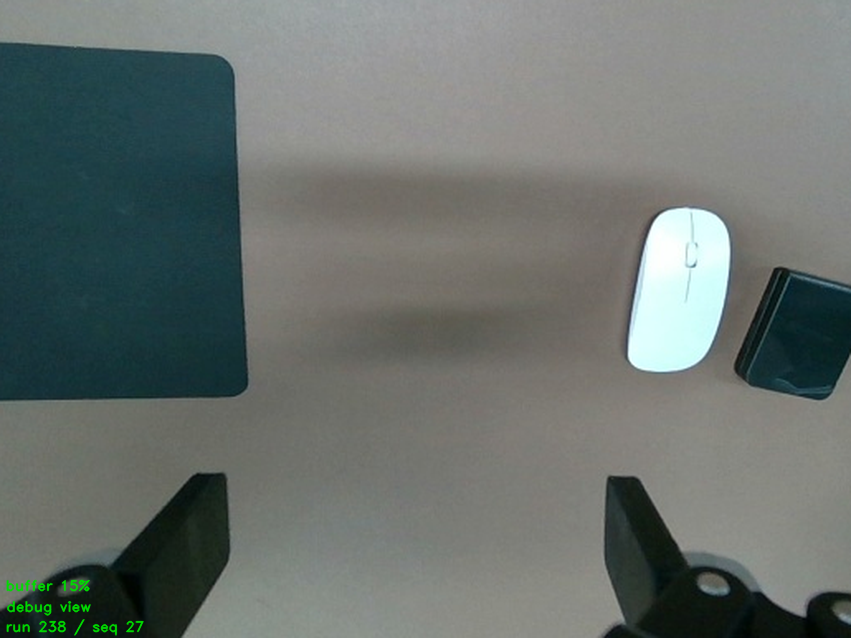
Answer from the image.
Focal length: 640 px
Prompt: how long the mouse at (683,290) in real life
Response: 11.2 centimeters

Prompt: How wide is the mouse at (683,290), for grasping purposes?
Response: 6.0 centimeters

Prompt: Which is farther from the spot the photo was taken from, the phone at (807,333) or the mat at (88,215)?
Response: the phone

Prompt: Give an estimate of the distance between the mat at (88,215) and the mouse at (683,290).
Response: 35.4 centimeters

